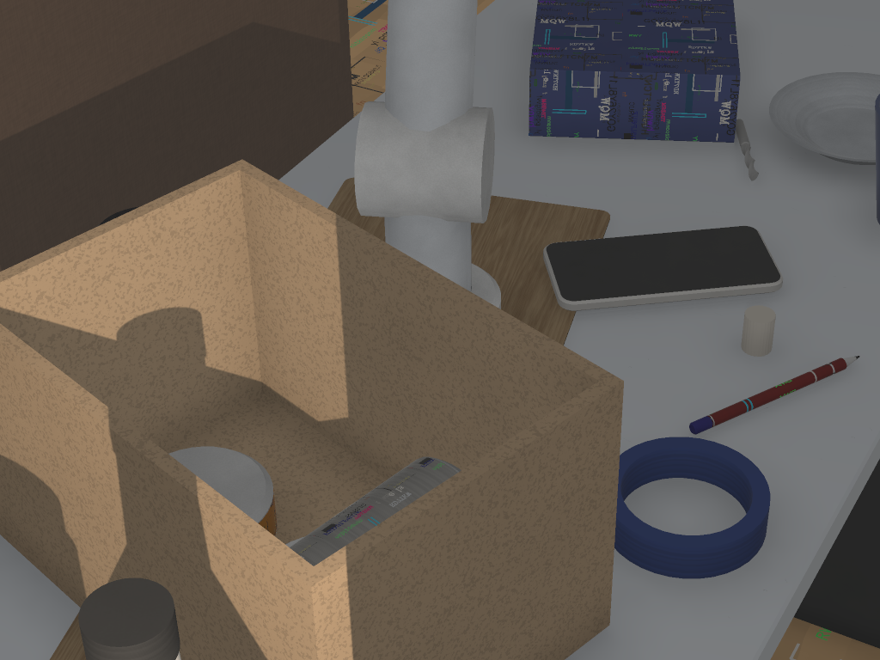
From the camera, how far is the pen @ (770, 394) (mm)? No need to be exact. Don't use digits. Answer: One thousand eighty-eight millimetres.
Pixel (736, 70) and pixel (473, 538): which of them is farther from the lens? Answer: Pixel (736, 70).
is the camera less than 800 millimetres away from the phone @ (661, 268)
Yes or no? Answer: No.
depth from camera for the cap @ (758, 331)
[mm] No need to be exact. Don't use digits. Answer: One thousand one hundred twenty millimetres.
